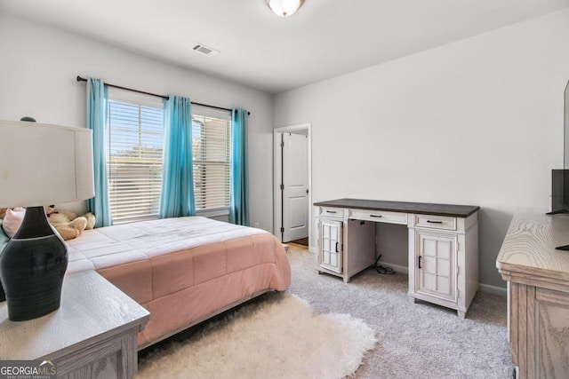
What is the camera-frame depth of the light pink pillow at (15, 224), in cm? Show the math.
Opposite edges: (21, 207), (9, 237)
Actual span parallel to the image plane ≈ 20.6 cm
Span in the image = √((21 − 9)² + (237 − 207)²) = 32 px
Focal length ≈ 270 px
Depth = focal length × actual span / span in the image = 270 × 20.6 / 32 = 173.8 cm
